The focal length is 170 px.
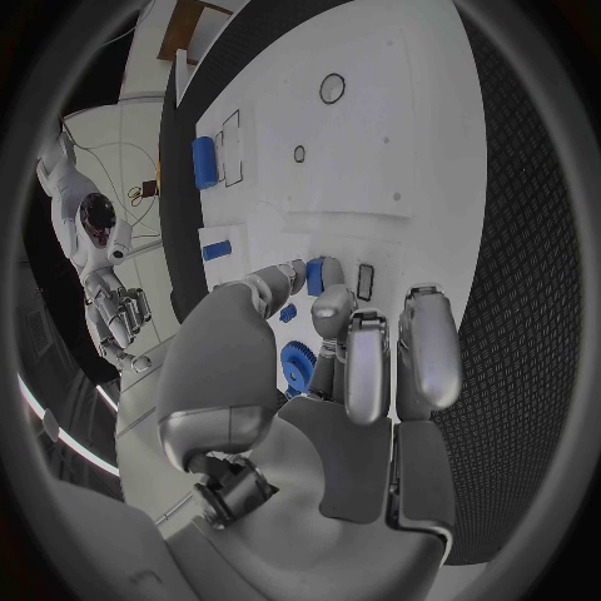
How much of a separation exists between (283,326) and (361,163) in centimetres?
15.7

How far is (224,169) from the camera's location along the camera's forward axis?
0.168 m

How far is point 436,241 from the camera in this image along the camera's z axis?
0.288ft

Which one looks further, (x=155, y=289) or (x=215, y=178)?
(x=155, y=289)

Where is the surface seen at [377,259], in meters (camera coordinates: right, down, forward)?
(0.052, -0.023, 0.110)

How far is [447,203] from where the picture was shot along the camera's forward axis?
77mm

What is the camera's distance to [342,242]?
122 millimetres

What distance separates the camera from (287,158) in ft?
0.426

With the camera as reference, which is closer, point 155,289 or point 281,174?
point 281,174

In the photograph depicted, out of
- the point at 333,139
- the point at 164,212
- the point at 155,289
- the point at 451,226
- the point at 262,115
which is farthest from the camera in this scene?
the point at 155,289

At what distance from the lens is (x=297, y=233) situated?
0.145 meters

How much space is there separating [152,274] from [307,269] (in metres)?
2.004

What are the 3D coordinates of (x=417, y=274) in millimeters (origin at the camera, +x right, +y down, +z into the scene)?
(79, -14, 101)

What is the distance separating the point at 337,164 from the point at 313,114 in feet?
0.143

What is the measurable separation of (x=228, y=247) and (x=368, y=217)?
0.571 feet

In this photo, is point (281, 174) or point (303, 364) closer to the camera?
point (281, 174)

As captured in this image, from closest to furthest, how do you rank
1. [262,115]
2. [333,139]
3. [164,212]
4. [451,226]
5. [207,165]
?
1. [451,226]
2. [333,139]
3. [262,115]
4. [207,165]
5. [164,212]

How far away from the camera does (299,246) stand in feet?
0.479

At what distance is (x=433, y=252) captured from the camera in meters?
0.091

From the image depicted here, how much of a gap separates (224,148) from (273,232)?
0.112 metres

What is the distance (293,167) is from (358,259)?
0.084 meters

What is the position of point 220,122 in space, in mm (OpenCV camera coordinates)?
(-116, -201, 172)

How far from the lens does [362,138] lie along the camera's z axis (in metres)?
0.091
